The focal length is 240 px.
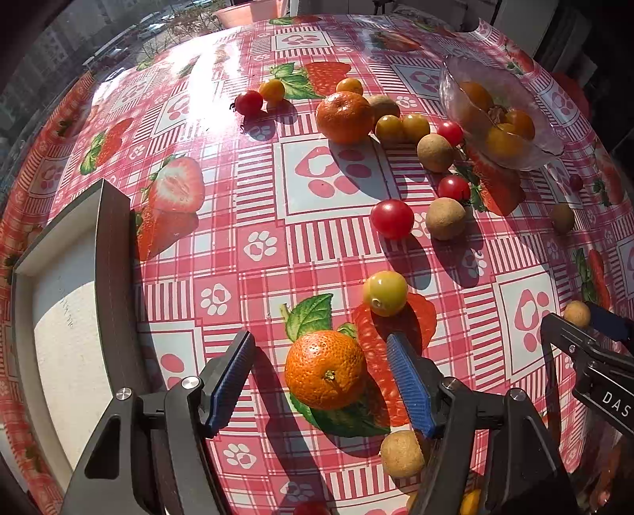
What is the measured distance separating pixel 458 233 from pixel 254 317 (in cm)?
12.3

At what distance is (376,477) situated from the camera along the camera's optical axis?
0.331 feet

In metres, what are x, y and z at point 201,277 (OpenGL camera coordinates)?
(-0.070, -0.004, -0.132)

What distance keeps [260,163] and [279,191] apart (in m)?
0.028

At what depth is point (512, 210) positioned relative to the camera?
5.55 inches

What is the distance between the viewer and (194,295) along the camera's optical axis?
13.0cm

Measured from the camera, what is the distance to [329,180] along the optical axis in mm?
147

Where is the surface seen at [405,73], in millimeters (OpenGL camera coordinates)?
(91, 210, -184)

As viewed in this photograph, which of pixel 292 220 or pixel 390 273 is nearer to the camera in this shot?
pixel 390 273

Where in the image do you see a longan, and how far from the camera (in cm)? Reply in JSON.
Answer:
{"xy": [402, 453], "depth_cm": 8.7}

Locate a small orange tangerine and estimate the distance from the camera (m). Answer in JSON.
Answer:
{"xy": [326, 370], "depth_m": 0.092}

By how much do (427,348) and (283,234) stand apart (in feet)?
0.337

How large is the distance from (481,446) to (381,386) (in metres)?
0.090

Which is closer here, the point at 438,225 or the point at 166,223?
the point at 438,225

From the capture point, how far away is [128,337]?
0.110 metres

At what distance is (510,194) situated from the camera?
0.474 ft

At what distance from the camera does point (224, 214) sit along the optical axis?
0.468 ft

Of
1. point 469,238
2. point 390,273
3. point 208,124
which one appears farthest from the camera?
point 208,124

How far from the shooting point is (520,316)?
121 mm
